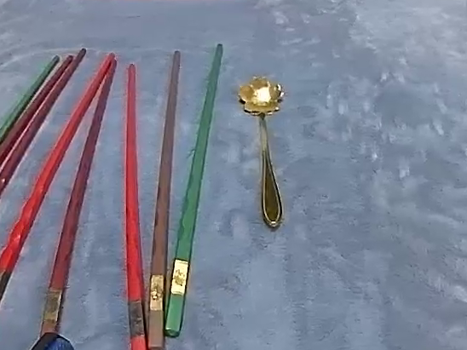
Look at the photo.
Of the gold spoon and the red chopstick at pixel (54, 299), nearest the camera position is the red chopstick.
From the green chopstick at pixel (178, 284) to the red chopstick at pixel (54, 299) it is 6.2 cm.
